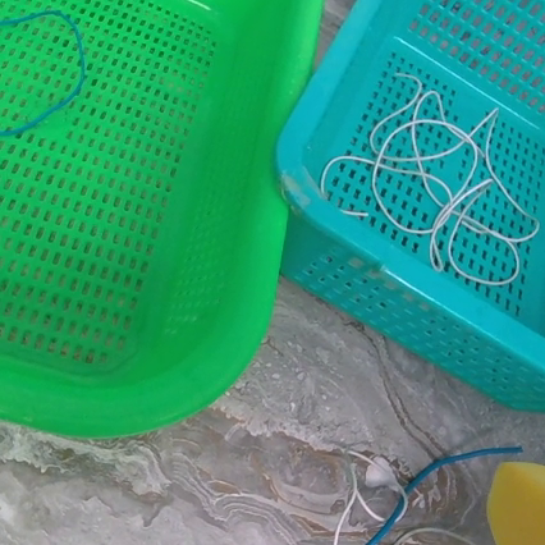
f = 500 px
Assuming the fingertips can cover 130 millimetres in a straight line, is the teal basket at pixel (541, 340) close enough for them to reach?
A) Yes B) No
B
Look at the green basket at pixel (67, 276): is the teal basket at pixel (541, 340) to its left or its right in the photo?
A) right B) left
A
